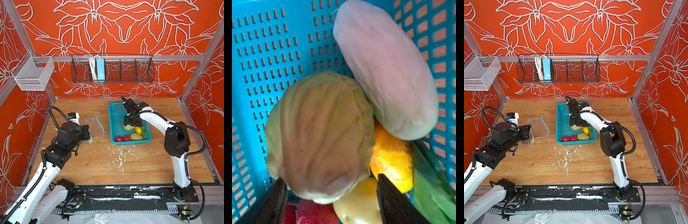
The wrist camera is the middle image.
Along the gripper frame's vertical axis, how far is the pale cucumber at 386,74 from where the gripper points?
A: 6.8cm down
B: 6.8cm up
B

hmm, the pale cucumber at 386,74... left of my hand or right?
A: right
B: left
A

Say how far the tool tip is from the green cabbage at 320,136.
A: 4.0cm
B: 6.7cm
A

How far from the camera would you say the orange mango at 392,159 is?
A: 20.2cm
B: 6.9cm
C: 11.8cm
C

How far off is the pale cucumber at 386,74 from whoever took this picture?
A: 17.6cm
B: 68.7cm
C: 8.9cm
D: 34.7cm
C

